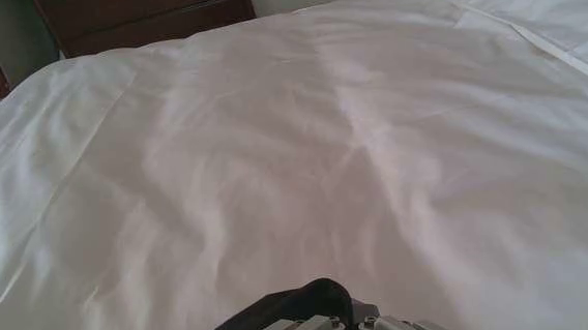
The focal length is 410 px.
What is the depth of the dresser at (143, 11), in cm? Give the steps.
Physical size ≈ 115.6 cm
Edges: (39, 11), (253, 11)
Size in the image = 253 - 39 = 214 px
Depth = focal length · physical size / size in the image = 410 · 115.6 / 214 = 221.5 cm
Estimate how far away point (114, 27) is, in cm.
230.6
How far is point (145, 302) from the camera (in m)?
0.34
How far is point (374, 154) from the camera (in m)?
0.44
